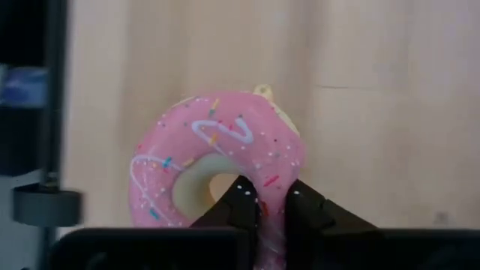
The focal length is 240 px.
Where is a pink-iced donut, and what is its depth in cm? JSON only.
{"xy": [223, 133], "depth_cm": 8.9}
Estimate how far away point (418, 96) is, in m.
0.146
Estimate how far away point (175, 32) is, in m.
0.166
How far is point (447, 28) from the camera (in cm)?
14.2
